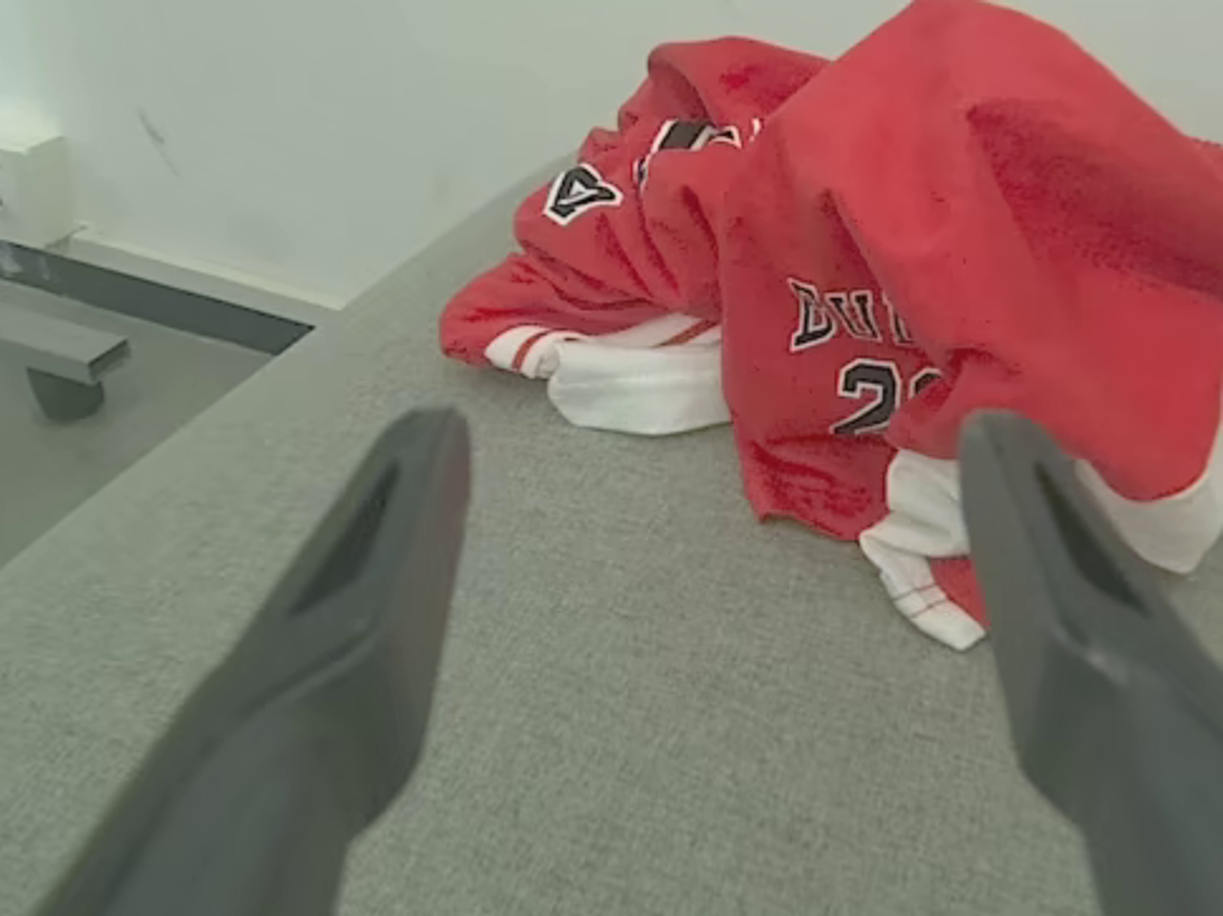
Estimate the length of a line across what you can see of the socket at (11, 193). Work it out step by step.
Actual size: about 10.7 cm
Endpoints: (1, 114), (19, 244)
Size in the image = sqrt((19 - 1)^2 + (244 - 114)^2) = 131 px
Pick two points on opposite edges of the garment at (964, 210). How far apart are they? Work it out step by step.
Actual size: about 13.6 cm
Endpoints: (787, 515), (1065, 38)
Size in the image = sqrt((1065 - 787)^2 + (515 - 38)^2) = 552 px
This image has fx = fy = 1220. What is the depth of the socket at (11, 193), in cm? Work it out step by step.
Distance = focal length * actual size / size in the image = 1220 * 10.7 / 131 = 99.6 cm
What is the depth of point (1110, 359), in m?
0.268
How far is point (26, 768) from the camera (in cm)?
27.2
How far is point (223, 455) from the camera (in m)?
0.365
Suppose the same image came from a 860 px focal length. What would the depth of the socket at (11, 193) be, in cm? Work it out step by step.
Distance = focal length * actual size / size in the image = 860 * 10.7 / 131 = 70.2 cm
